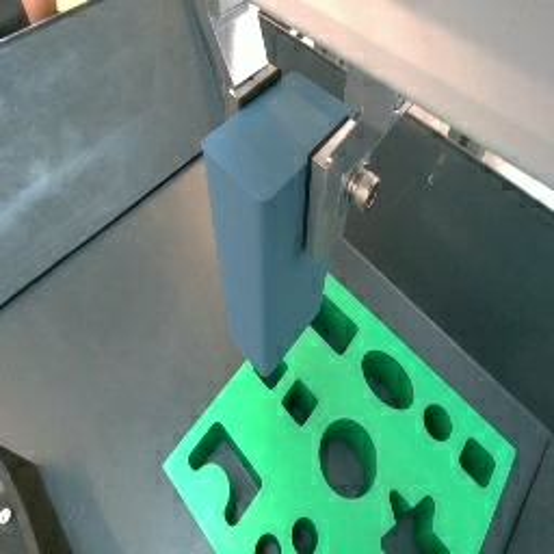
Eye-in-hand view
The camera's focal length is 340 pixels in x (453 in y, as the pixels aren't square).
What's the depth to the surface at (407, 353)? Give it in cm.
35.1 centimetres
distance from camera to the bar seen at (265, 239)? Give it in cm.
11.6 centimetres
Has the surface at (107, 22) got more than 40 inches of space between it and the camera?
nope
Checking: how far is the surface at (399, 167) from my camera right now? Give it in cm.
38.9 centimetres
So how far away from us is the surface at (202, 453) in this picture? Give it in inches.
13.0 inches
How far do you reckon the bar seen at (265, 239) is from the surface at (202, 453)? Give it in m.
0.263 metres
